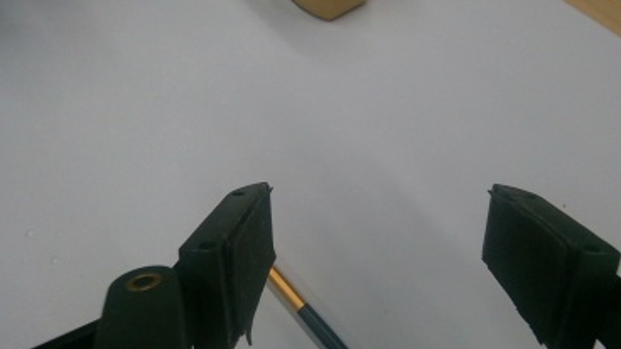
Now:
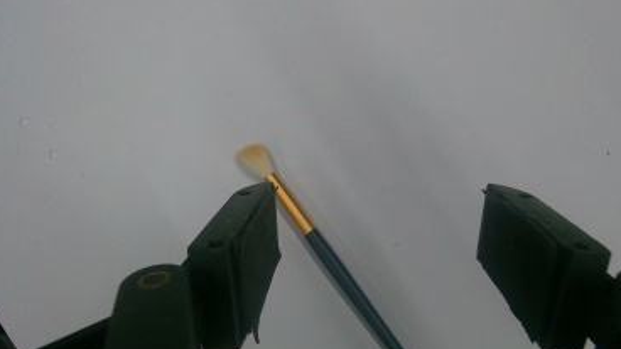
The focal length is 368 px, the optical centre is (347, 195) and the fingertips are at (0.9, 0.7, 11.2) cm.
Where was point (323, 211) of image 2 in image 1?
[313, 286]
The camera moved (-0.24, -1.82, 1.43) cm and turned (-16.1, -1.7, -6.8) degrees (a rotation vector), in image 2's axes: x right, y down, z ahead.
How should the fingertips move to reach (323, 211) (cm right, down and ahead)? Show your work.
In image 1: (313, 286)
Lens distortion: small
Without the rotation = (313, 286) rotated by (16.1, 1.7, 6.8) degrees = (321, 177)
Disparity in y = 177 - 211 = -34 px
Pixels from centre = 177 - 195 = -18 px
Depth = (focal length * move down - pixels from centre * move ahead) / disparity = (368 * (-1.82) - (-18) * 1.43) / (-34) = (-669.76 - (-25.74)) / (-34) = -644.02 / (-34) = 18.9 cm
Right of the camera = (x - centre x) * depth / focal length = (323 - 347) * 18.9 / 368 = -1.2 cm
Down from the camera = (y - centre y) * depth / focal length = (211 - 195) * 18.9 / 368 = 0.8 cm
From the fingertips = (right, down, depth) - fingertips = (-1.2, 0.8, 18.9) - (0.9, 0.7, 11.2) = (-2.1, 0.1, 7.7) cm
Between the fingers? no
